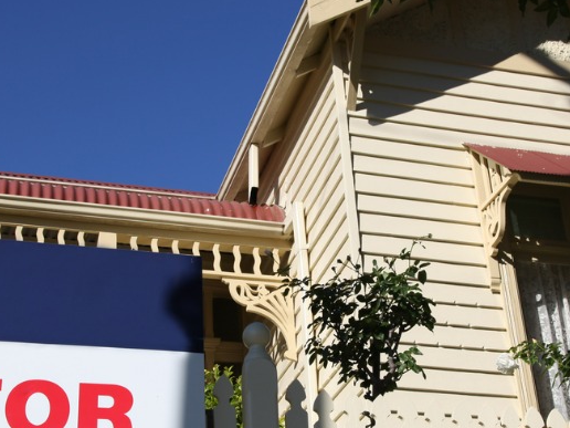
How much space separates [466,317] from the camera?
29.9 ft

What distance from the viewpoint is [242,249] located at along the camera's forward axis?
1085cm

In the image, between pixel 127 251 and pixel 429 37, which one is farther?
pixel 429 37

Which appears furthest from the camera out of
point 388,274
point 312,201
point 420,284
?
point 312,201

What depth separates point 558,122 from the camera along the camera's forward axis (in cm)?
1056

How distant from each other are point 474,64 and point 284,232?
2503 millimetres

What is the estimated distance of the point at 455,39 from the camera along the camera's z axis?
35.2 feet

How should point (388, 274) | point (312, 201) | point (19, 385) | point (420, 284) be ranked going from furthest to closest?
point (312, 201) → point (420, 284) → point (388, 274) → point (19, 385)

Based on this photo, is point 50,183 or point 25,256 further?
point 50,183

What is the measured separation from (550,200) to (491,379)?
2.00 metres

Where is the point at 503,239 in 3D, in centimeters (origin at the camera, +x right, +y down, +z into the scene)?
(191, 22, 950)

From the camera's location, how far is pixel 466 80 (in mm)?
10500

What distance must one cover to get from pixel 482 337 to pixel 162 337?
5285 millimetres

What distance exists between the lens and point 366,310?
6.92 metres

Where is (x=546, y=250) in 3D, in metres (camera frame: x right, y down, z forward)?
(2.34, 0.33, 9.71)

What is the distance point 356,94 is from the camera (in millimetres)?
9845

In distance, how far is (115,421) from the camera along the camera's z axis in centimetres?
407

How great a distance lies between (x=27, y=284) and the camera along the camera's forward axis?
4.18 m

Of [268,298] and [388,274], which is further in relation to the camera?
[268,298]

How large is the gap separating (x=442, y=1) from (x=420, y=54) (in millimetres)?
822

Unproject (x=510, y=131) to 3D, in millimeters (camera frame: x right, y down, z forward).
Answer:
(2157, -791, 10355)

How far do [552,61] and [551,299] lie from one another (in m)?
2.69

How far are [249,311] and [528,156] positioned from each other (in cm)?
301
